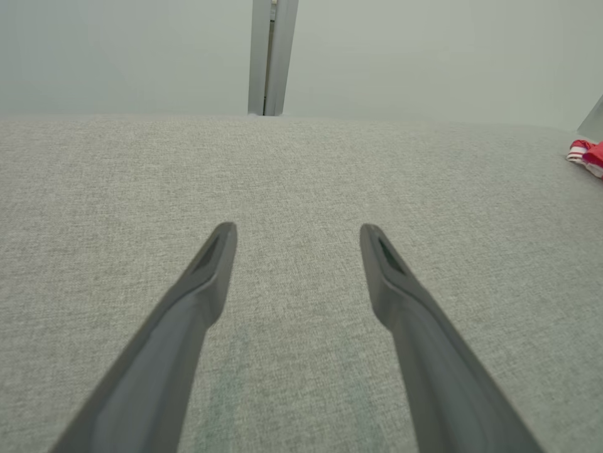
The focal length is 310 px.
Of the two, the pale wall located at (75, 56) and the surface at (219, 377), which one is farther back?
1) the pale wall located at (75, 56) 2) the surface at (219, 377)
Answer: 1) the pale wall located at (75, 56)
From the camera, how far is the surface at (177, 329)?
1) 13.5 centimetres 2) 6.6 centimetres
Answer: 2) 6.6 centimetres
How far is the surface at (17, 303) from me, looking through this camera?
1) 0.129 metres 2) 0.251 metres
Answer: 1) 0.129 metres
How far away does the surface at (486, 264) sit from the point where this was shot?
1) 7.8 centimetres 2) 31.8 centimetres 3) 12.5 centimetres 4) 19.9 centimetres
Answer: 4) 19.9 centimetres
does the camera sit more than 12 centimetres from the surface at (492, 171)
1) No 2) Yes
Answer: 2) Yes
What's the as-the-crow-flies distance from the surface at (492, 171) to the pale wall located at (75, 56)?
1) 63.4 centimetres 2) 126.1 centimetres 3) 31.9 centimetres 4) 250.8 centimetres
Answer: 1) 63.4 centimetres
